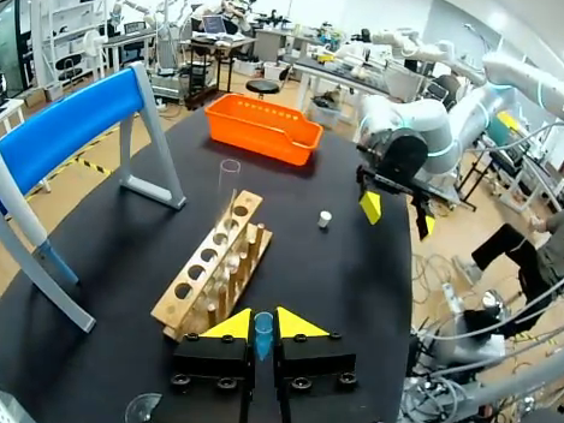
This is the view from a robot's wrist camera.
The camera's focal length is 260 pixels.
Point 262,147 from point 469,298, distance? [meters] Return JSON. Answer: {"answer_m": 1.77}
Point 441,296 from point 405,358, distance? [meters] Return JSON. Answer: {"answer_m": 1.36}
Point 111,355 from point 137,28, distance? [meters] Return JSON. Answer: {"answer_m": 4.72}
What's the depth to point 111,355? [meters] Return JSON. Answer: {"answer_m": 0.25}
